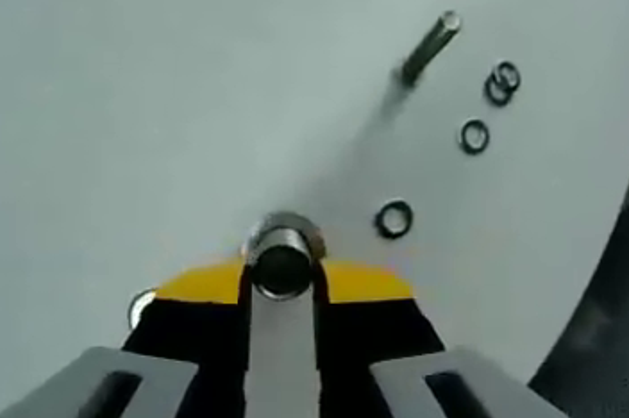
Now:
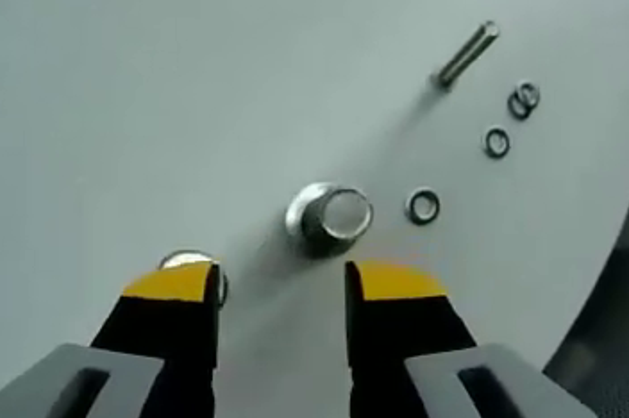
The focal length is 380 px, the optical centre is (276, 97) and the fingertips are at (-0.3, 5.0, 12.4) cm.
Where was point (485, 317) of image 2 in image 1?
[471, 319]
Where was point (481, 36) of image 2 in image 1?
[441, 30]
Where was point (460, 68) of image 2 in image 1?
[423, 62]
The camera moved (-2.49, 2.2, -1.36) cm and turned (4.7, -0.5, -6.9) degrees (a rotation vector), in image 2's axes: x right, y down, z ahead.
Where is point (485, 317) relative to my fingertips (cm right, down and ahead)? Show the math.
In image 1: (471, 319)
Lens distortion: too large to triangulate
Estimated depth: about 15.9 cm
Right of the camera: about 11.4 cm
Down from the camera: about 12.0 cm
From the fingertips = (right, down, depth) - fingertips = (11.4, 12.0, 15.9) - (-0.3, 5.0, 12.4) = (11.7, 7.0, 3.5) cm
Between the fingers? no
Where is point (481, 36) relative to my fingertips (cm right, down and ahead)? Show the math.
In image 1: (441, 30)
Lens distortion: too large to triangulate
Estimated depth: about 15.5 cm
Right of the camera: about 9.4 cm
Down from the camera: about -2.8 cm
From the fingertips = (right, down, depth) - fingertips = (9.4, -2.8, 15.5) - (-0.3, 5.0, 12.4) = (9.7, -7.8, 3.1) cm
Between the fingers? no
